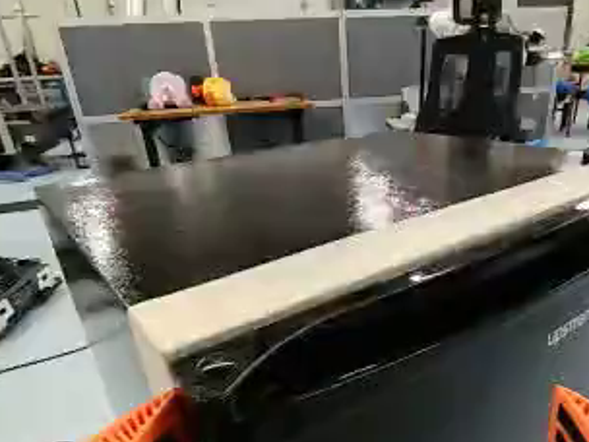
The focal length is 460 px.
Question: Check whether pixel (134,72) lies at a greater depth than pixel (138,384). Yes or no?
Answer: yes

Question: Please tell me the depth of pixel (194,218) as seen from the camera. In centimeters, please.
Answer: 32.1

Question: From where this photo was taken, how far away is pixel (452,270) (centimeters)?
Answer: 21.2

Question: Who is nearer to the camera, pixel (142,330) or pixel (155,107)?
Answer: pixel (142,330)

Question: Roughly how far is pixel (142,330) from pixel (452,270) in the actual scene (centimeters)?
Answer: 13.8

